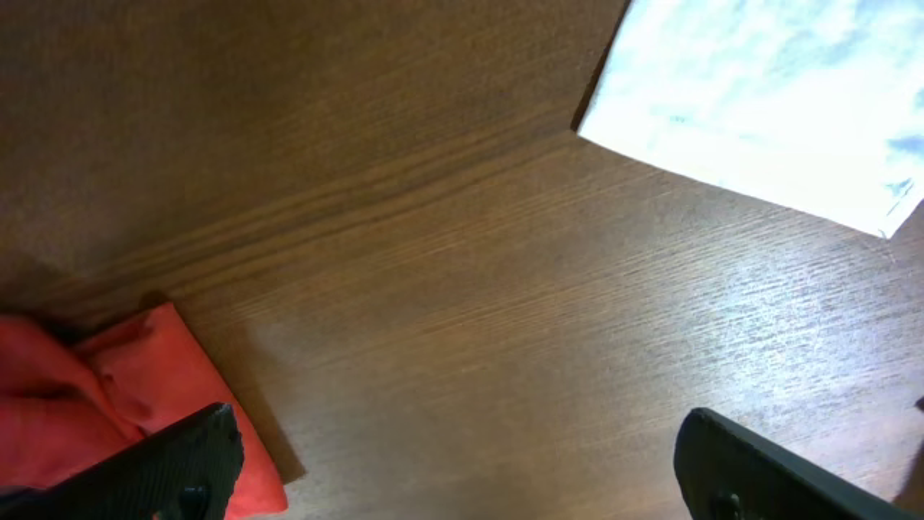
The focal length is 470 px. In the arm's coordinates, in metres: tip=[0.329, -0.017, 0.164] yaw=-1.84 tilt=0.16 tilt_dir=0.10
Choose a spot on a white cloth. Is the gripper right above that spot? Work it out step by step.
White cloth: pixel (758, 94)
Going straight down, the gripper lands at: (477, 234)
Gap right in the image ~ 0.137 m
Gap up in the image ~ 0.075 m
Image right, in the arm's axes = (cos(yaw), sin(yaw)) = (cos(-1.84), sin(-1.84)) = (-0.266, -0.964)
Image up, in the arm's axes = (-sin(yaw), cos(yaw)) = (0.964, -0.266)
Move = gap right * image right + gap up * image up = 0.137 * (-0.266, -0.964) + 0.075 * (0.964, -0.266) = (0.036, -0.152) m
Goal = tip + move = (0.329, -0.017) + (0.036, -0.152) = (0.365, -0.169) m
Distance to move = sqrt(0.036**2 + (-0.152)**2) = 0.156 m
Lined up (within 0.02 m)? 0.156 >= 0.02, so no
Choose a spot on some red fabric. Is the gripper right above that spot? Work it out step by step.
Red fabric: pixel (94, 395)
Going straight down, the gripper lands at: (477, 234)
Gap right in the image ~ -0.216 m
Gap up in the image ~ -0.092 m
Image right, in the arm's axes = (cos(yaw), sin(yaw)) = (cos(-1.84), sin(-1.84)) = (-0.266, -0.964)
Image up, in the arm's axes = (-sin(yaw), cos(yaw)) = (0.964, -0.266)
Move = gap right * image right + gap up * image up = -0.216 * (-0.266, -0.964) + (-0.092) * (0.964, -0.266) = (-0.031, 0.233) m
Goal = tip + move = (0.329, -0.017) + (-0.031, 0.233) = (0.298, 0.216) m
Distance to move = sqrt((-0.031)**2 + 0.233**2) = 0.235 m
Lined up (within 0.02 m)? 0.235 >= 0.02, so no
